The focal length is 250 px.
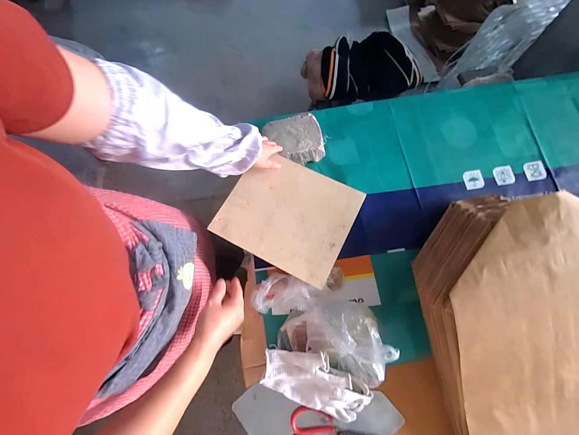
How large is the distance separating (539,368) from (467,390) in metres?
0.126

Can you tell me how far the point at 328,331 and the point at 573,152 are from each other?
801mm

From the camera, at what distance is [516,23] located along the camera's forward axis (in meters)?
1.133

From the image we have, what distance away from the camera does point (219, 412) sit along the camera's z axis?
1076 millimetres

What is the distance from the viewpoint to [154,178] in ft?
4.286

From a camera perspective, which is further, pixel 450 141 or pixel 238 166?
pixel 450 141

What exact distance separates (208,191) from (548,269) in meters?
1.313

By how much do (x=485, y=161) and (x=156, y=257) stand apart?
81.6cm

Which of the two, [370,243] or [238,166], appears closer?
[238,166]

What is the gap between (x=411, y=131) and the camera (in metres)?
0.709

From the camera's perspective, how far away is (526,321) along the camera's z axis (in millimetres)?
429

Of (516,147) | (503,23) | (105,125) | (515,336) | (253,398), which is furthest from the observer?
(503,23)

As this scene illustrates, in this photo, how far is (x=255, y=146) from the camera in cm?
48.4

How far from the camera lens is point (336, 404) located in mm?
504

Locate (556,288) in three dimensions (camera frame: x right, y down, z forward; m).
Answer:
(0.447, 0.119, 0.421)

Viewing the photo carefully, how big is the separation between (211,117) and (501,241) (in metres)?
0.537

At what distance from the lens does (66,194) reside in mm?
203

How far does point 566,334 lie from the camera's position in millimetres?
431

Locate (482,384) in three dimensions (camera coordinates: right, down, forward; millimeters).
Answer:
(354, 306, 461)

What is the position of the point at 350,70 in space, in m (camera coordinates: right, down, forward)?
(0.246, -0.593, 1.020)

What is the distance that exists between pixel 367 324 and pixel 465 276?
19.5cm

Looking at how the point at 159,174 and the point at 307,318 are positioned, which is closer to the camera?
the point at 307,318

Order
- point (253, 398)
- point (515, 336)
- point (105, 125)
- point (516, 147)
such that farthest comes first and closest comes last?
point (516, 147)
point (253, 398)
point (515, 336)
point (105, 125)
